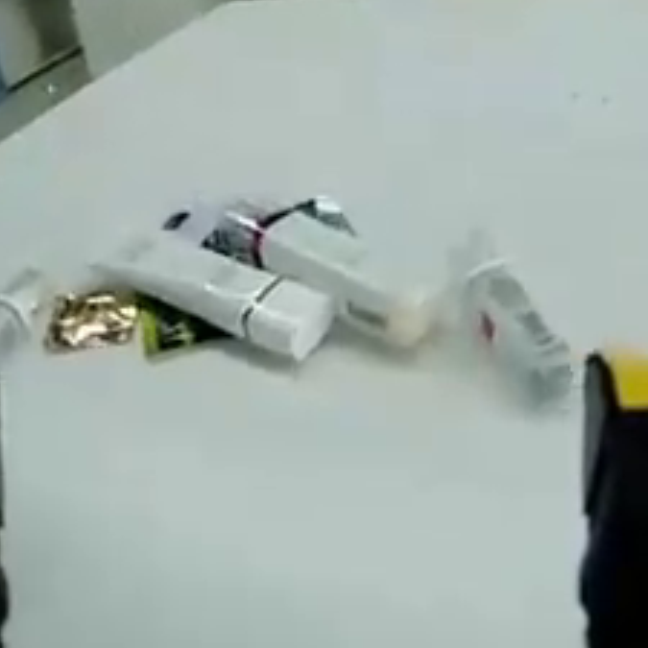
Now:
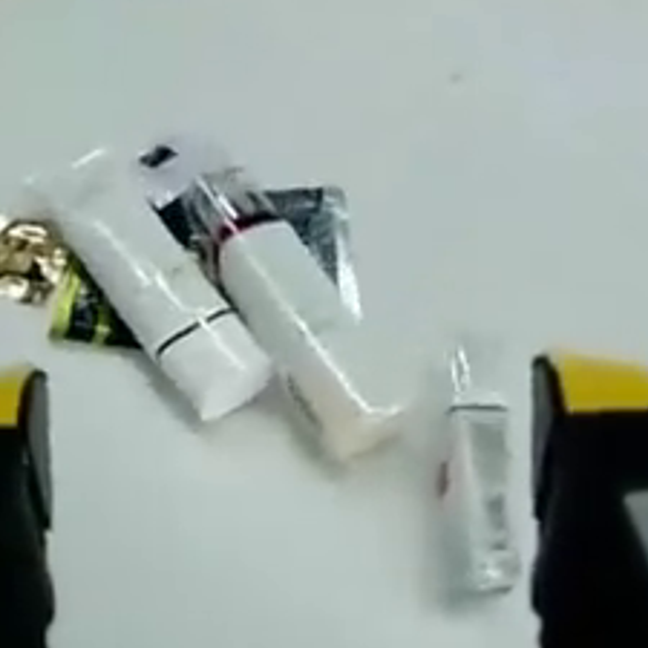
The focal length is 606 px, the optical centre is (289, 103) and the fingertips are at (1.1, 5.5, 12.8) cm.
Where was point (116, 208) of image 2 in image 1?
[164, 255]
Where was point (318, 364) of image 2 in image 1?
[363, 286]
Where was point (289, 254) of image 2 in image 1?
[310, 230]
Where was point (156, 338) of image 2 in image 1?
[237, 319]
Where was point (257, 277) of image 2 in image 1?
[293, 251]
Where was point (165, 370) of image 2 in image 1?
[253, 338]
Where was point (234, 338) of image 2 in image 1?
[295, 294]
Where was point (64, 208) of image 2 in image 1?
[124, 266]
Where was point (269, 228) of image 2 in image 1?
[288, 220]
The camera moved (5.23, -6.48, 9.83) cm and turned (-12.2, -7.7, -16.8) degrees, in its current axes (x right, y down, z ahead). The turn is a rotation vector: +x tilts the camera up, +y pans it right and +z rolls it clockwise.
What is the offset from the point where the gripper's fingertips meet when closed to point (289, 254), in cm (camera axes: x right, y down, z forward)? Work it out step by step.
Match in image 1: (310, 230)
Lens distortion: small
With the camera's turn undone = (310, 230) rotated by (12.2, 7.7, 16.8) degrees = (371, 114)
Parallax in y = 114 - 254 = -140 px
Pixels from centre = 114 - 103 = 11 px
Depth = (focal length * move down - pixels from centre * move ahead) / parallax = (606 * (-6.48) - 11 * 9.83) / (-140) = (-3926.88 - 108.13) / (-140) = -4035.01 / (-140) = 28.8 cm
Right of the camera ~ 0.0 cm
Down from the camera ~ 7.4 cm
From the fingertips = (right, down, depth) - fingertips = (0.0, 7.4, 28.8) - (1.1, 5.5, 12.8) = (-1.1, 1.9, 16.0) cm
If I closed now, would that point be between the fingertips? no
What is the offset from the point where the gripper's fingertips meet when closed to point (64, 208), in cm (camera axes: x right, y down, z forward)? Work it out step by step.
Match in image 1: (124, 266)
Lens distortion: noticeable, but triangulation still works here
With the camera's turn undone = (124, 266) rotated by (12.2, 7.7, 16.8) degrees = (192, 92)
Parallax in x = 192 - 64 = 128 px
Pixels from centre = 192 - 289 = -97 px
Depth = (focal length * move right - pixels from centre * move ahead) / parallax = (606 * 5.23 - (-97) * 9.83) / 128 = (3169.38 - (-953.51)) / 128 = 4122.89 / 128 = 32.2 cm
Right of the camera ~ -12.7 cm
Down from the camera ~ 6.0 cm
From the fingertips = (right, down, depth) - fingertips = (-12.7, 6.0, 32.2) - (1.1, 5.5, 12.8) = (-13.8, 0.5, 19.4) cm
If I closed now, would that point be between the fingertips? no
